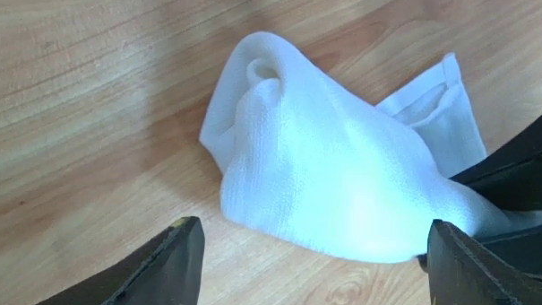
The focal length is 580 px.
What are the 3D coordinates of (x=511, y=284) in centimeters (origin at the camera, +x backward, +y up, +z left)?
(-9.7, -2.3, -4.2)

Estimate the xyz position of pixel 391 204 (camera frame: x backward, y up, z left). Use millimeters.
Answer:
(-196, -18, -41)

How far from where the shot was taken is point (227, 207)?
0.196 meters

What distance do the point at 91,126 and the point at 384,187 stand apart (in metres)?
0.100

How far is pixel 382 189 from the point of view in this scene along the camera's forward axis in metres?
0.194

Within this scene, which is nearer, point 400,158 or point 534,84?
point 400,158

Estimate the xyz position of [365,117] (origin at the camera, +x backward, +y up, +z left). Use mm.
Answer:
(-197, 12, -33)

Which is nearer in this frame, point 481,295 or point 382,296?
point 481,295

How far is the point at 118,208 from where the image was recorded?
0.676 ft

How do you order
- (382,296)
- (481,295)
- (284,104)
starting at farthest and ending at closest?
(382,296)
(284,104)
(481,295)

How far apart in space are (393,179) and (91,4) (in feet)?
0.378

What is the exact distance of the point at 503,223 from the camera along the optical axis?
0.222 metres

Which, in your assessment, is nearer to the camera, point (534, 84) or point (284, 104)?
point (284, 104)

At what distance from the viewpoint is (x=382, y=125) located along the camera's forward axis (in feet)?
0.667

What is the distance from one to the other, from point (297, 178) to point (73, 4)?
0.299 feet

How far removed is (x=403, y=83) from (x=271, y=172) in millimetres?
102

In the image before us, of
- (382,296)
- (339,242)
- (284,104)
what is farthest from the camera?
(382,296)

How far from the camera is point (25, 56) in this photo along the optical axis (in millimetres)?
188

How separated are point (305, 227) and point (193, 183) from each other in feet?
0.162

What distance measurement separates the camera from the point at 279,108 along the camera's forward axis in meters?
0.178

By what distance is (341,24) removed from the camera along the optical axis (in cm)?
23.9

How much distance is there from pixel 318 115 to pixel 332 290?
0.100 metres

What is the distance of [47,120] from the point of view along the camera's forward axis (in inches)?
7.59
